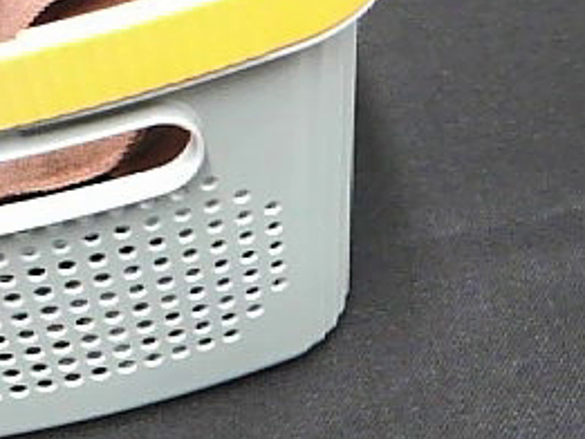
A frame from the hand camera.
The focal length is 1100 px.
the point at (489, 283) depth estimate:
18.7 in
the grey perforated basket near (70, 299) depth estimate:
14.9 in
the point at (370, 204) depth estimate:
20.2 in
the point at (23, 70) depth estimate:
11.9 in
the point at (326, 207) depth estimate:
15.8 in
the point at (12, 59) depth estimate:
11.8 in
